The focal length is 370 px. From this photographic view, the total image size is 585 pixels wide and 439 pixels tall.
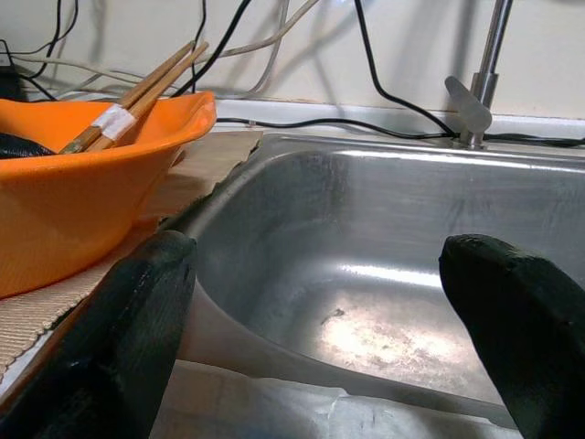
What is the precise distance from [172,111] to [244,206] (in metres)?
0.14

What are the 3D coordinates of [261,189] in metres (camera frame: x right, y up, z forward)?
(-0.030, 0.024, 0.375)

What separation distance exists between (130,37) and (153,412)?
606 mm

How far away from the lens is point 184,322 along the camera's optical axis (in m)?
0.09

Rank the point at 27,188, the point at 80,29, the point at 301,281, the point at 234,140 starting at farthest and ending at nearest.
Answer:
the point at 80,29, the point at 301,281, the point at 234,140, the point at 27,188

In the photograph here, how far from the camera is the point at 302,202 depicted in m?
0.44

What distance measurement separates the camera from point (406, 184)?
1.477ft

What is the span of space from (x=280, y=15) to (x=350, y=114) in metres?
0.17

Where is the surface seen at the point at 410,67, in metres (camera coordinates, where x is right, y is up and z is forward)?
(0.167, 0.202, 0.503)

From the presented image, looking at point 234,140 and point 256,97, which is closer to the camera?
point 234,140

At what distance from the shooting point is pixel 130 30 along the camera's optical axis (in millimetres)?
545

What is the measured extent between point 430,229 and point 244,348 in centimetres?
38.5

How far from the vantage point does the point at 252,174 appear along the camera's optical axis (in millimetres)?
358

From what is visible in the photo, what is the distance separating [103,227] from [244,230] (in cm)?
20.0

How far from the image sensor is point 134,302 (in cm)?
6.5

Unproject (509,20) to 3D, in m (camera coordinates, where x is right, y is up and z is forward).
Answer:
(0.277, 0.243, 0.457)

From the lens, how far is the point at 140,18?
0.54m

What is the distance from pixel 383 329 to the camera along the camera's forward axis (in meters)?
0.41

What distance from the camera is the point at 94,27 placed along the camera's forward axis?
1.818ft

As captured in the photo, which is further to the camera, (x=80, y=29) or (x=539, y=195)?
(x=80, y=29)

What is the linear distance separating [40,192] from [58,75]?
0.61 m

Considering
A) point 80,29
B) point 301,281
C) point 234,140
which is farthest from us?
point 80,29
